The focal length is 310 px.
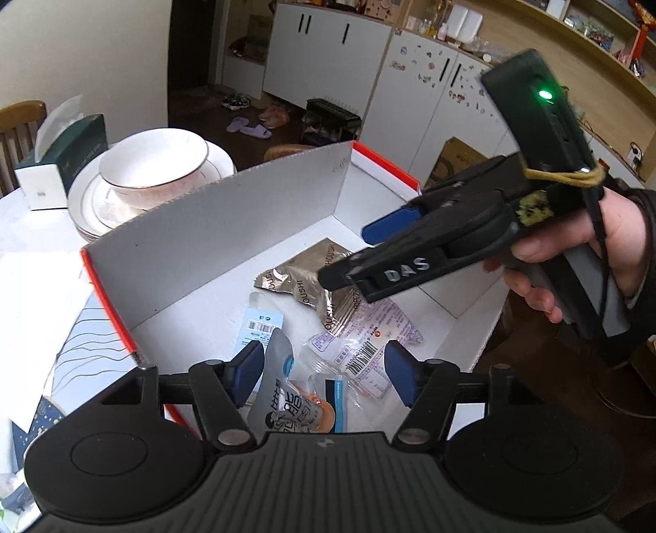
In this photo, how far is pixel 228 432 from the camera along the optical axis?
60 mm

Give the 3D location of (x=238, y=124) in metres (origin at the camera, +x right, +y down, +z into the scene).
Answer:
(-0.641, -1.104, 2.031)

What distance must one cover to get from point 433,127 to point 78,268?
1760 mm

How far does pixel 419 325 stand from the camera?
0.306m

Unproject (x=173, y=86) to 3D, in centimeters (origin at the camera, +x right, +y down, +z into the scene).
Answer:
(-140.3, -173.8, 221.0)

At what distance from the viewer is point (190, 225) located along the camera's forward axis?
21.8 cm

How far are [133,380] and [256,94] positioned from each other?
275.2 cm

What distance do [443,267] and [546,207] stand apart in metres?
0.057

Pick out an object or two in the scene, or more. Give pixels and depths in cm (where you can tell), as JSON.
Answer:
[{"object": "light blue packet", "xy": [258, 328]}, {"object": "clear pink-printed packet", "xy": [369, 340]}, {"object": "silver foil packet", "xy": [304, 279], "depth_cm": 26.8}, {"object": "green tissue box", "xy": [62, 156]}]

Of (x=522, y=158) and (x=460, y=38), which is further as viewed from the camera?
(x=460, y=38)

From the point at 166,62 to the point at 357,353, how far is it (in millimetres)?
1237

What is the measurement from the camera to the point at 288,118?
2.195 m

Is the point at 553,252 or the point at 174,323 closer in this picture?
the point at 553,252

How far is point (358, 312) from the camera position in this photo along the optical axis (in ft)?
0.828

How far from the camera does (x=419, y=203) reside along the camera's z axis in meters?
0.226

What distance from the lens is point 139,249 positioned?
0.190 meters

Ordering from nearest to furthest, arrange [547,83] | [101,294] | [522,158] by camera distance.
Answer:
[547,83] → [522,158] → [101,294]

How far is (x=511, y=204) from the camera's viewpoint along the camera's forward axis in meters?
0.117
